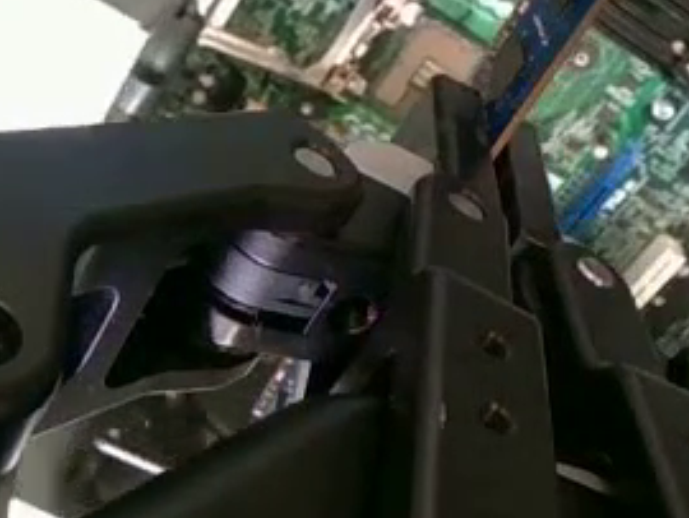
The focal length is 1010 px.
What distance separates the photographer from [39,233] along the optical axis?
0.269 feet

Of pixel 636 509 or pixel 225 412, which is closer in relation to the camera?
pixel 636 509

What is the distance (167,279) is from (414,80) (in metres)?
0.283

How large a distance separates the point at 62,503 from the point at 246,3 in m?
0.180

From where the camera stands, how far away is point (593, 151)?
386 millimetres

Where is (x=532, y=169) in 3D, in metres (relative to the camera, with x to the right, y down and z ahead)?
(0.027, -0.013, 0.142)

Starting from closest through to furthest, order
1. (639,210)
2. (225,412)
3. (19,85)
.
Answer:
(19,85), (225,412), (639,210)

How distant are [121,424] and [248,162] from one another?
21.6 cm

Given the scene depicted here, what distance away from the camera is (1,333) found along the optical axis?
75 millimetres

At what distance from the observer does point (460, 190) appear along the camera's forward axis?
0.126 meters

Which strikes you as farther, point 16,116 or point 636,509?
point 16,116

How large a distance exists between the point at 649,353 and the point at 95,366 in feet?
0.193

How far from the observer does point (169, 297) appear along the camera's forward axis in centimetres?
10.6

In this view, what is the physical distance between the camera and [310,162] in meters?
0.111

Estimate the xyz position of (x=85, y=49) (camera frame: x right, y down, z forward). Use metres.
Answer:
(-0.058, -0.047, 0.228)

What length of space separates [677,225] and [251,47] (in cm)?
18.5

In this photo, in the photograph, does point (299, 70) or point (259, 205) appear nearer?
point (259, 205)

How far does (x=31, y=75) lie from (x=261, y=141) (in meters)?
0.142

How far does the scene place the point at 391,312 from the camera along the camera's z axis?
10.1cm

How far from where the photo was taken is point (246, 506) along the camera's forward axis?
0.073 m

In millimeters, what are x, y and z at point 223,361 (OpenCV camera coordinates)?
(-13, 11, 109)

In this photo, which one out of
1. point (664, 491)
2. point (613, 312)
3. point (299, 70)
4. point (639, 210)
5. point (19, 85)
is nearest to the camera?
point (664, 491)

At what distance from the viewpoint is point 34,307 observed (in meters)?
0.076
